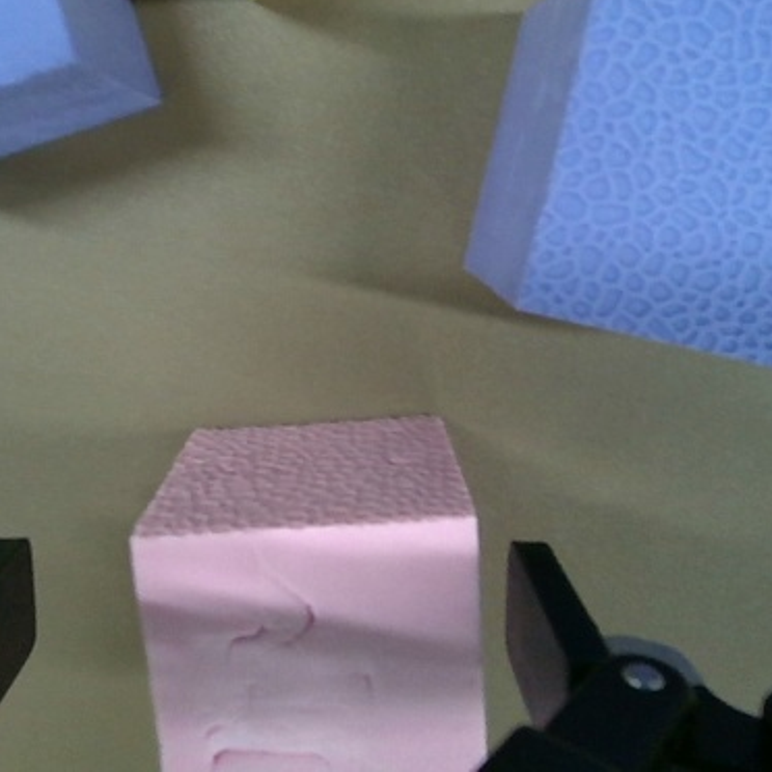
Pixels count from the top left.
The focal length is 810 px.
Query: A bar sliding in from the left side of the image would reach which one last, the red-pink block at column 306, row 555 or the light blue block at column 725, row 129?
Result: The light blue block
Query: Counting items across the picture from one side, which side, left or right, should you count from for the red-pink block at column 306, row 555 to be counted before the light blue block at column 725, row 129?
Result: Left
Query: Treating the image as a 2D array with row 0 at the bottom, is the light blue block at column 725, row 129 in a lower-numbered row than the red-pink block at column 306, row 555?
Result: No
